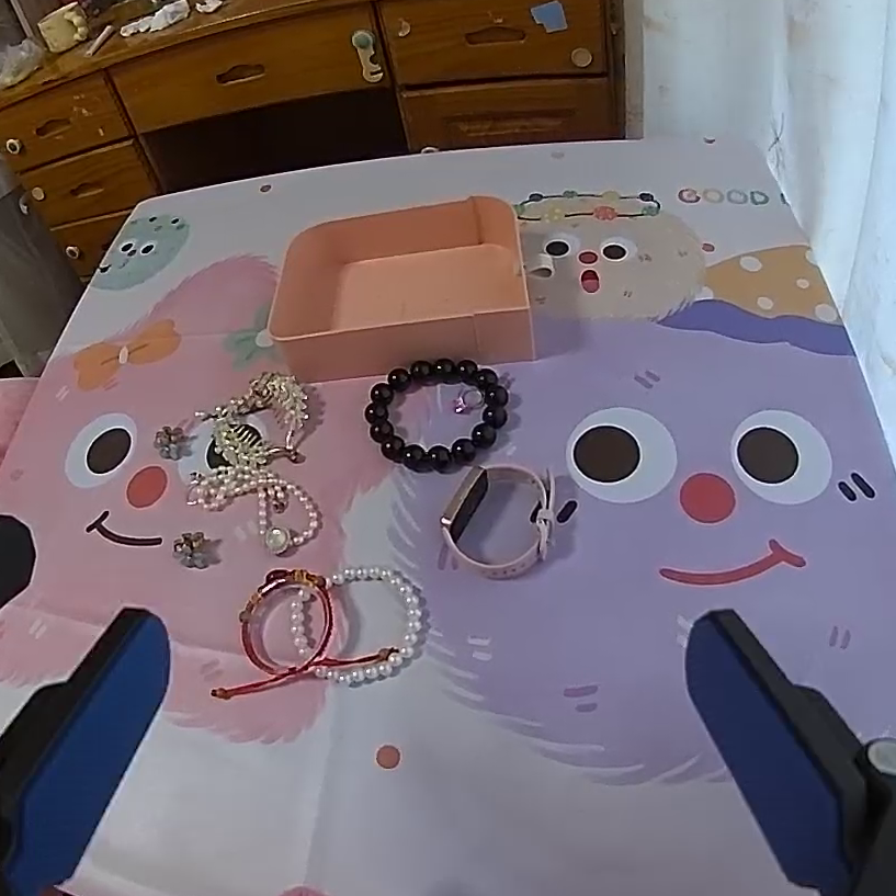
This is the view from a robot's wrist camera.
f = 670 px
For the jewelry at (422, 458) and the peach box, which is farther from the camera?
the peach box
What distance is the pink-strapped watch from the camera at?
15.0 inches
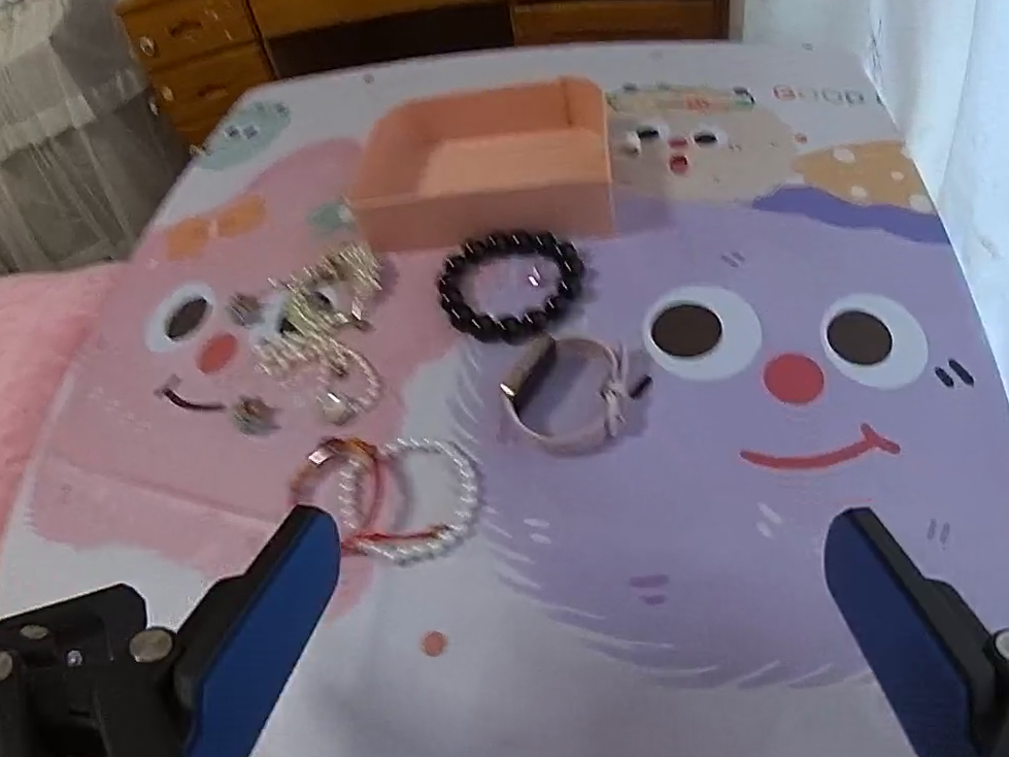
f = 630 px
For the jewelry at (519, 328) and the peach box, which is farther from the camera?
the peach box
